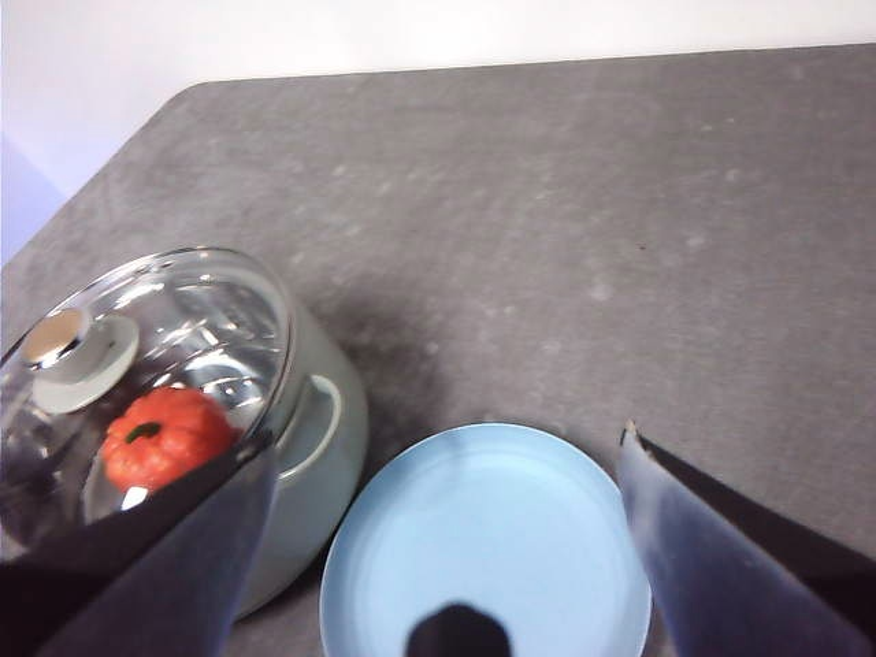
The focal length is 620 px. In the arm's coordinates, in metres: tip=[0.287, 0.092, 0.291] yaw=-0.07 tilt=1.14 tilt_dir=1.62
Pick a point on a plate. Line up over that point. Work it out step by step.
Plate: pixel (507, 535)
Where the gripper would land: below the picture
Offset right in the picture: about -0.026 m
Offset up in the picture: about 0.103 m
Picture right, in the arm's axes = (cos(yaw), sin(yaw)) = (cos(-0.07), sin(-0.07)) = (0.998, -0.070)
Picture up, in the arm's axes = (-sin(yaw), cos(yaw)) = (0.070, 0.998)
Move = offset right * picture right + offset up * picture up = -0.026 * (0.998, -0.070) + 0.103 * (0.070, 0.998) = (-0.019, 0.105) m
Target = tip + move = (0.287, 0.092) + (-0.019, 0.105) = (0.268, 0.197) m
Length of the move = sqrt((-0.019)^2 + 0.105^2) = 0.107 m
Lined up before moving (within 0.02 m)? 0.107 >= 0.02, so no
